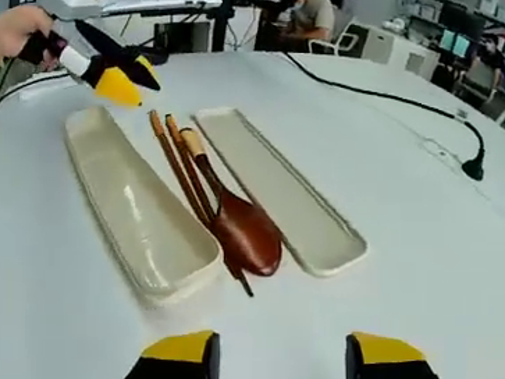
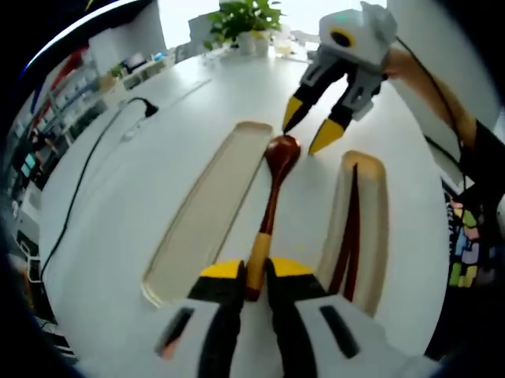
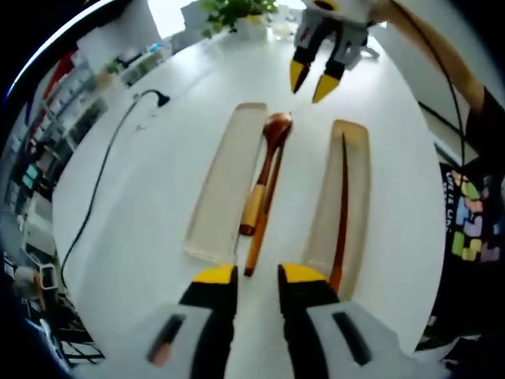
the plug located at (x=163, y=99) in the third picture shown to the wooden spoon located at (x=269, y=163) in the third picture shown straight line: 13.2 in
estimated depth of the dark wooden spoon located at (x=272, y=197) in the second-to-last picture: 6.0 in
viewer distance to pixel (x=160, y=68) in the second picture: 75.5 in
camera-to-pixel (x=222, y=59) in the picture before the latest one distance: 23.3 in
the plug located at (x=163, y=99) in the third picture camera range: 13.2 in
